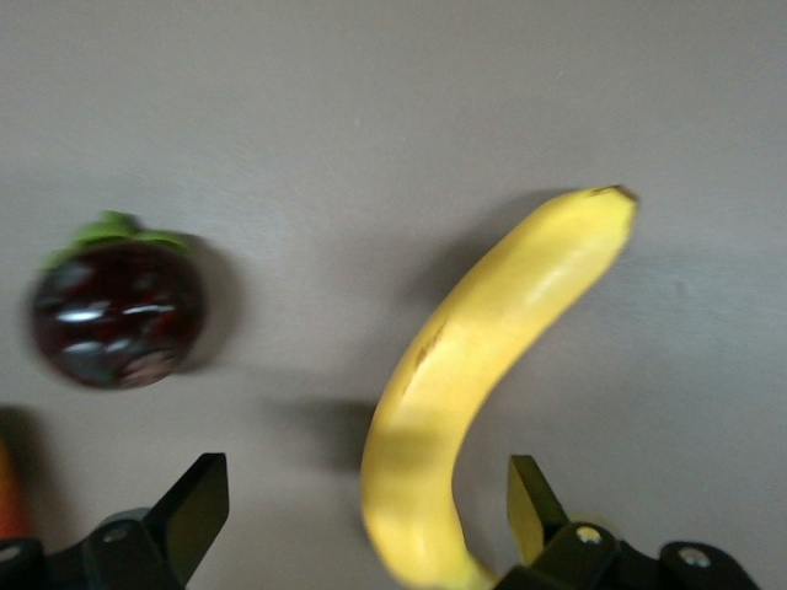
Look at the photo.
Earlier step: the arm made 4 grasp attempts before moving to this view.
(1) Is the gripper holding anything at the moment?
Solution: No, its jaws are open and it doesn't appear to be holding anything.
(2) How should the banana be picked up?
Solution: Gently, to avoid bruising it
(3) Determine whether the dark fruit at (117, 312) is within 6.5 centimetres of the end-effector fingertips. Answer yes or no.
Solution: no
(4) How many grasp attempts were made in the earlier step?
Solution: 4 attempts
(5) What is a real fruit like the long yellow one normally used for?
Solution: Eating
